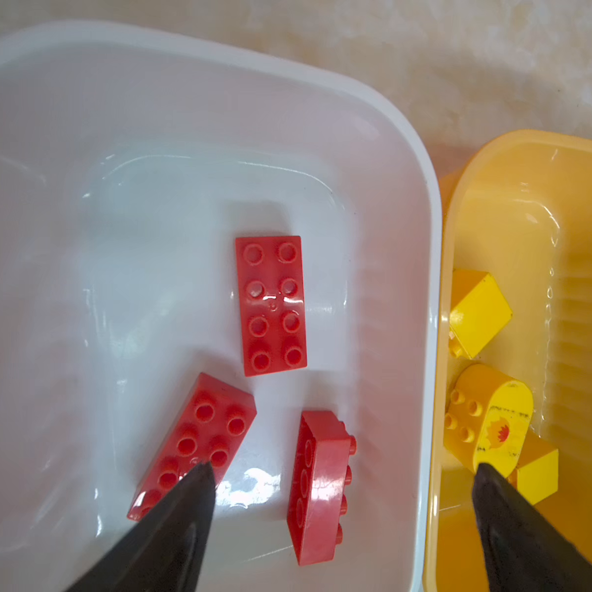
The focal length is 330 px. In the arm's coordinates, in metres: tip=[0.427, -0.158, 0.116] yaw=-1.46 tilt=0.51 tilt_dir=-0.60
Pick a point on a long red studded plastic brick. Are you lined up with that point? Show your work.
Long red studded plastic brick: at (266, 255)
Spot straight below the gripper: (279, 371)
Offset right in the image: about -0.008 m
Offset up in the image: about 0.061 m
Image right, in the arm's axes = (cos(yaw), sin(yaw)) = (cos(-1.46), sin(-1.46)) = (0.111, -0.994)
Image up, in the arm's axes = (-sin(yaw), cos(yaw)) = (0.994, 0.111)
Move = offset right * image right + offset up * image up = -0.008 * (0.111, -0.994) + 0.061 * (0.994, 0.111) = (0.060, 0.015) m
New position = tip + move = (0.427, -0.158) + (0.060, 0.015) = (0.487, -0.143) m
Distance to move = sqrt(0.060^2 + 0.015^2) = 0.062 m
Lined up (within 0.02 m)? 0.062 >= 0.02, so no
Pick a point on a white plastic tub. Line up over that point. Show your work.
White plastic tub: at (111, 146)
Spot straight below the gripper: (279, 371)
Offset right in the image: about -0.073 m
Offset up in the image: about 0.106 m
Image right, in the arm's axes = (cos(yaw), sin(yaw)) = (cos(-1.46), sin(-1.46)) = (0.111, -0.994)
Image up, in the arm's axes = (-sin(yaw), cos(yaw)) = (0.994, 0.111)
Move = offset right * image right + offset up * image up = -0.073 * (0.111, -0.994) + 0.106 * (0.994, 0.111) = (0.097, 0.084) m
New position = tip + move = (0.427, -0.158) + (0.097, 0.084) = (0.524, -0.074) m
Distance to move = sqrt(0.097^2 + 0.084^2) = 0.128 m
Lined up to begin with (within 0.02 m)? 0.128 >= 0.02, so no
